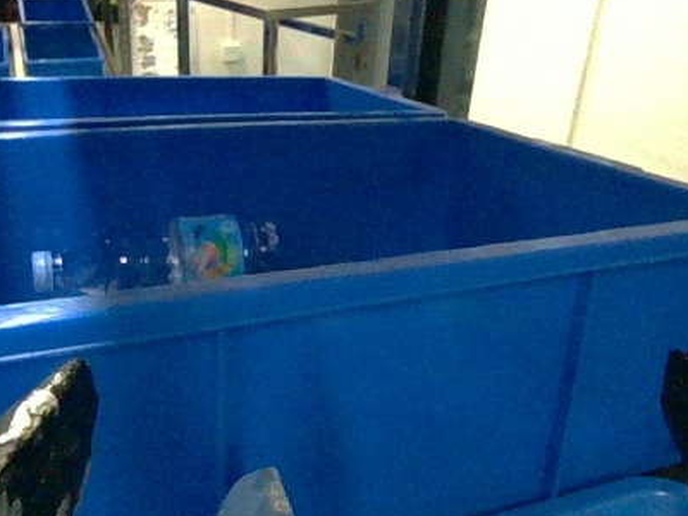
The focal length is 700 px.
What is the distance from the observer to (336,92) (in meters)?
0.970

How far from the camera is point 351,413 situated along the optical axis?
1.072 feet

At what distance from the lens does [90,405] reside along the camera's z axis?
100 millimetres

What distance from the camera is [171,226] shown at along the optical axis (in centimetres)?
60.4

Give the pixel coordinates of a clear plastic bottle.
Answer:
[165,258]

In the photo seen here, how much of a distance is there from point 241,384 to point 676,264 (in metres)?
0.248

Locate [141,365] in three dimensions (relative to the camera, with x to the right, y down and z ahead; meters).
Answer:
(-0.079, 0.042, 0.270)

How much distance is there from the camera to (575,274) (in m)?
0.352

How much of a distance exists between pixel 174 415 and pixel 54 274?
338mm

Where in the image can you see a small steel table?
(269,2)

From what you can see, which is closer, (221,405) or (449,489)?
(221,405)

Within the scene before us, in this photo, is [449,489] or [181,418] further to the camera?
[449,489]

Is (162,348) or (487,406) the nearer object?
(162,348)

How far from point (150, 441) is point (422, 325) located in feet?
0.422

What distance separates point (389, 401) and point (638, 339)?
0.158m

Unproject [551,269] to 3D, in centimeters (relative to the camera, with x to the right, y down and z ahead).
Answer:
(9.8, 0.5, 33.1)

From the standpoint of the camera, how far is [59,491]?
0.290ft

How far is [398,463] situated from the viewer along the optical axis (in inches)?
13.89

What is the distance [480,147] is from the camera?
0.684 m
